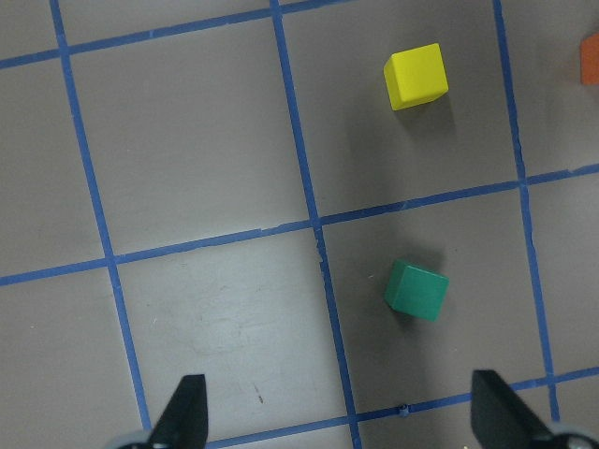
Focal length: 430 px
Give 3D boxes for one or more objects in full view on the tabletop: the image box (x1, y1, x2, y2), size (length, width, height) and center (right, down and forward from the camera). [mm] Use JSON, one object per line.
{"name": "yellow cube", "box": [384, 43, 448, 110], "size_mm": [55, 54, 50], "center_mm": [119, -151, 462]}
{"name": "green cube", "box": [385, 259, 448, 321], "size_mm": [56, 50, 51], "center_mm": [124, 69, 477]}

